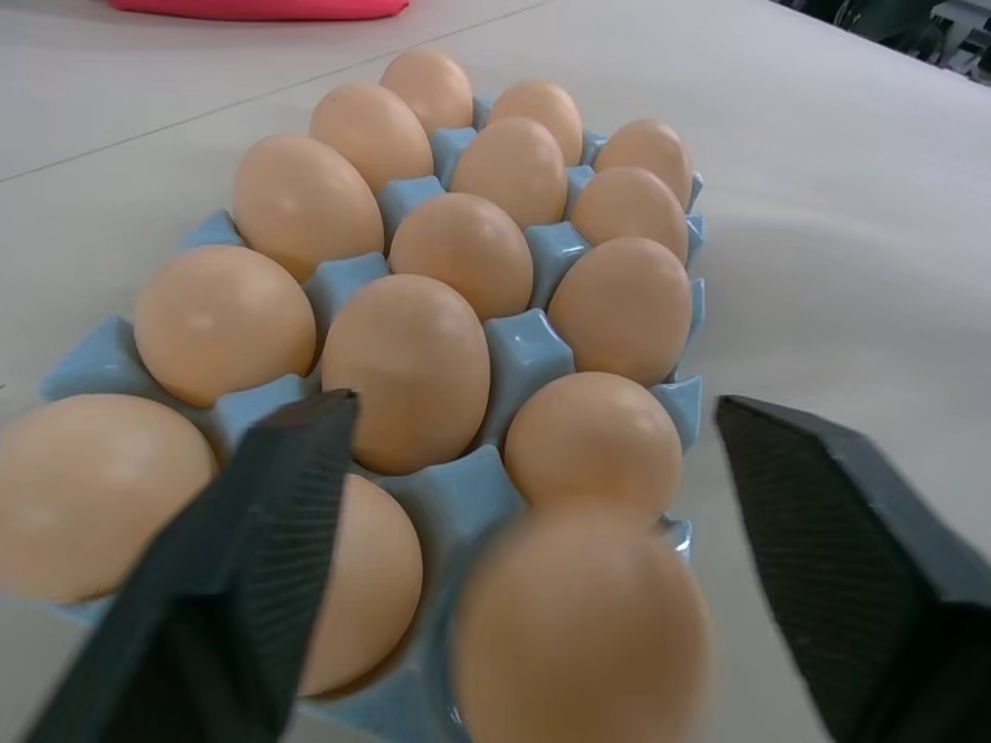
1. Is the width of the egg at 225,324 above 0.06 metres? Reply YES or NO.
NO.
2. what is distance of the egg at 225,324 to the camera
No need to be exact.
~0.12 metres.
